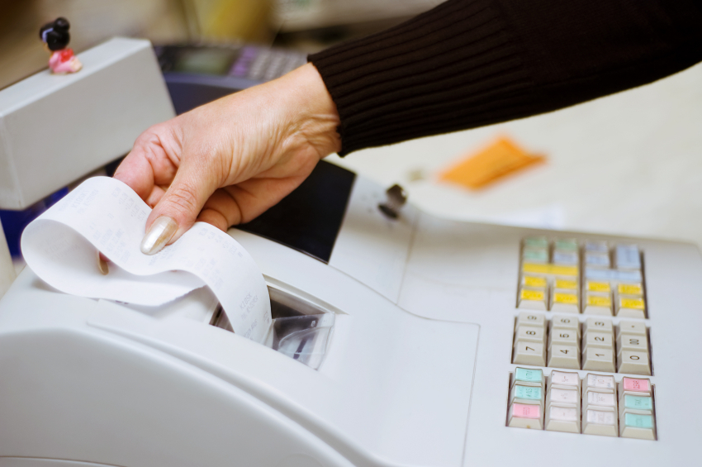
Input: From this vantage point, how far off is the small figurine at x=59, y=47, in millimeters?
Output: Its depth is about 544 mm.
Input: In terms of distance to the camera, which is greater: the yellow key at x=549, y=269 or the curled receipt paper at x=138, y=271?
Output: It would be the yellow key.
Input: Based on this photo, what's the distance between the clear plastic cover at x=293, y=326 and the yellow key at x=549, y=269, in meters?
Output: approx 0.180 m
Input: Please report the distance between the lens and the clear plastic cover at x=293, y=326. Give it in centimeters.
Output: Its depth is about 51.6 cm.
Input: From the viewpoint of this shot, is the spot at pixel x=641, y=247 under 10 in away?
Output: nope
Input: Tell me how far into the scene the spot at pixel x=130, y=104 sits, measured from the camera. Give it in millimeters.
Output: Approximately 575 mm.
